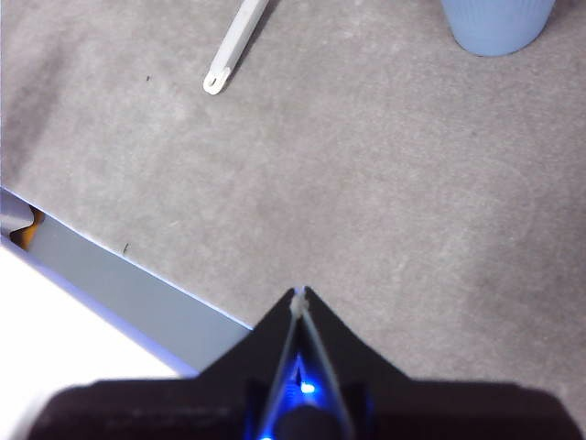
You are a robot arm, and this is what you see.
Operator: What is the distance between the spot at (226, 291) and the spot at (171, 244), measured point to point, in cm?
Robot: As the crow flies, the spot at (226, 291) to the spot at (171, 244) is 6.6 centimeters.
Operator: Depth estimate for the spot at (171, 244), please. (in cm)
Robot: The distance between the camera and the spot at (171, 244) comes out to 32.9 centimeters.
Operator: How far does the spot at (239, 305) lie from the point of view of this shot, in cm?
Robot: Judging by eye, the spot at (239, 305) is 29.2 centimeters from the camera.
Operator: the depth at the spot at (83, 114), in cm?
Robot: The range from the camera to the spot at (83, 114) is 40.8 centimeters.
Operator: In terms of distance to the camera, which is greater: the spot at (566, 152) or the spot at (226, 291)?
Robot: Checking the spot at (566, 152) against the spot at (226, 291), the farther from the camera turns out to be the spot at (226, 291).
